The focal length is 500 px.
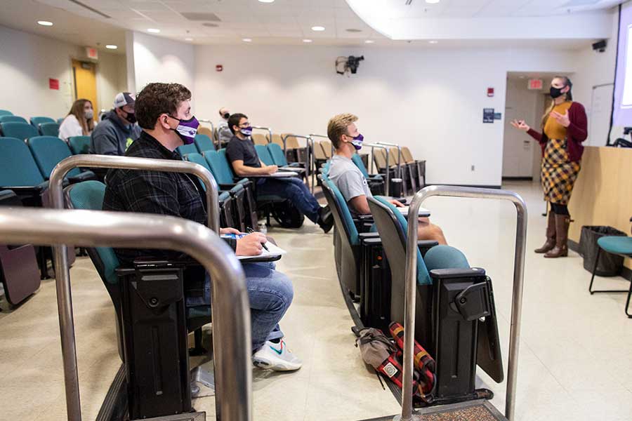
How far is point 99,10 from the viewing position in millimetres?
7141

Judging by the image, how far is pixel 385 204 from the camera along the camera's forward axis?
2.08 m

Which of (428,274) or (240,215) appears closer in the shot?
(428,274)

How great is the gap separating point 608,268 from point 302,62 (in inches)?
301

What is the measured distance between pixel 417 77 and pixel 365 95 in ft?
3.60

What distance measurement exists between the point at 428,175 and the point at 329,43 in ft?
10.9

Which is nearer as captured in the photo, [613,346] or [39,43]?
[613,346]

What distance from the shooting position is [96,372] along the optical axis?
2.29m

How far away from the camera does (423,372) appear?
2006 mm

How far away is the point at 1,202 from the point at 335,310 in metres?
2.01

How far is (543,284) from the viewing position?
370 cm

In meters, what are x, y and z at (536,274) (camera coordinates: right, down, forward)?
(1.73, 0.51, 3.96)

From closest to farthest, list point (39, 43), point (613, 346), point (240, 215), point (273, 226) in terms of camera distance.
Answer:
1. point (613, 346)
2. point (240, 215)
3. point (273, 226)
4. point (39, 43)

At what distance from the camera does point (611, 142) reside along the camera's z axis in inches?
311

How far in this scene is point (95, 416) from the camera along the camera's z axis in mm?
1943

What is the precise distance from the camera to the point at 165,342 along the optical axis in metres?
1.81

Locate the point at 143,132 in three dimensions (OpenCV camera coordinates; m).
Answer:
(-0.72, -0.32, 2.08)

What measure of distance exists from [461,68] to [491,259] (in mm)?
6662

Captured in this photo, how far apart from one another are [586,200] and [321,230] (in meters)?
2.54

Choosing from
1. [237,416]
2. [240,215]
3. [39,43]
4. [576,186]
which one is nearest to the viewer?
[237,416]

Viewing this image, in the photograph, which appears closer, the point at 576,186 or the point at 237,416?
the point at 237,416

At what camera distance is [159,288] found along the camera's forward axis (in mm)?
1742

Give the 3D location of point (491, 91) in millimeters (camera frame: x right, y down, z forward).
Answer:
(3499, -2367, 9984)
